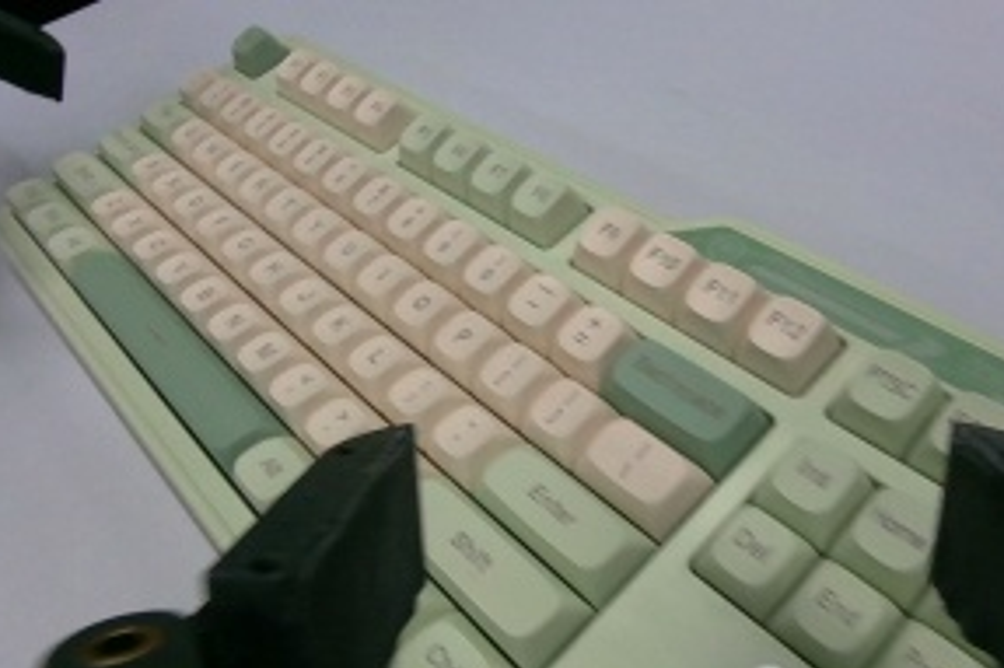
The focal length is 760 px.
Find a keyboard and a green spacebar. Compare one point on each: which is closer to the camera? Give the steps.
Keyboard: pixel (316, 267), depth ≈ 23.0 cm
Green spacebar: pixel (253, 449), depth ≈ 18.6 cm
Comparison: 18.6 < 23.0
Closer to the camera: green spacebar
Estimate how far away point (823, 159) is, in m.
0.266
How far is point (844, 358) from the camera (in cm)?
17.4
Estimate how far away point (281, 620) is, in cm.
6.5
